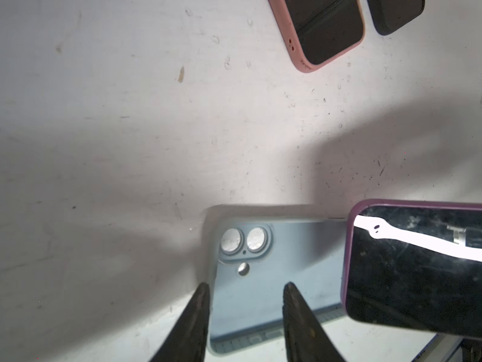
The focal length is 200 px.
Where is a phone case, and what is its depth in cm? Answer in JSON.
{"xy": [299, 257], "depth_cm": 15.1}
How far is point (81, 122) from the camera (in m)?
0.09
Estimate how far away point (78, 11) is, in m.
0.09
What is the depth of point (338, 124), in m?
0.16
